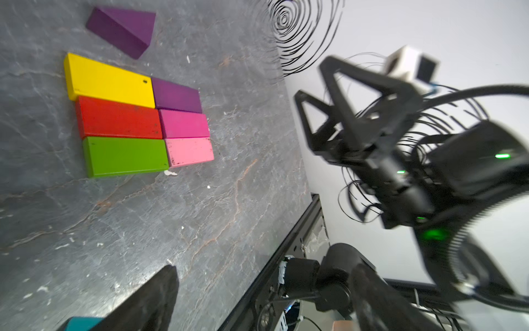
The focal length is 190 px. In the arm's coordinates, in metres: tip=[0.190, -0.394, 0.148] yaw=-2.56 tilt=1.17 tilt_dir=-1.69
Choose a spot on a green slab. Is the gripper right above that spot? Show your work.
Green slab: at (114, 156)
Spot straight below the gripper: (134, 255)
Gap right in the picture ≈ -0.035 m
Gap up in the picture ≈ 0.074 m
Picture right, in the arm's axes = (cos(yaw), sin(yaw)) = (cos(-2.56), sin(-2.56)) = (-0.836, -0.549)
Picture up, in the arm's axes = (-sin(yaw), cos(yaw)) = (0.549, -0.836)
Move = gap right * picture right + gap up * picture up = -0.035 * (-0.836, -0.549) + 0.074 * (0.549, -0.836) = (0.070, -0.043) m
Goal = tip + move = (0.190, -0.394) + (0.070, -0.043) = (0.260, -0.437) m
Length of the move = sqrt(0.070^2 + (-0.043)^2) = 0.082 m
Lined up (within 0.02 m)? 0.082 >= 0.02, so no
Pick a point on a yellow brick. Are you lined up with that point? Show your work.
Yellow brick: at (94, 79)
Spot straight below the gripper: (134, 255)
Gap right in the picture ≈ -0.060 m
Gap up in the picture ≈ 0.129 m
Picture right, in the arm's axes = (cos(yaw), sin(yaw)) = (cos(-2.56), sin(-2.56)) = (-0.836, -0.549)
Picture up, in the arm's axes = (-sin(yaw), cos(yaw)) = (0.549, -0.836)
Move = gap right * picture right + gap up * picture up = -0.060 * (-0.836, -0.549) + 0.129 * (0.549, -0.836) = (0.121, -0.075) m
Goal = tip + move = (0.190, -0.394) + (0.121, -0.075) = (0.311, -0.469) m
Length of the move = sqrt(0.121^2 + (-0.075)^2) = 0.142 m
Lined up (within 0.02 m)? 0.142 >= 0.02, so no
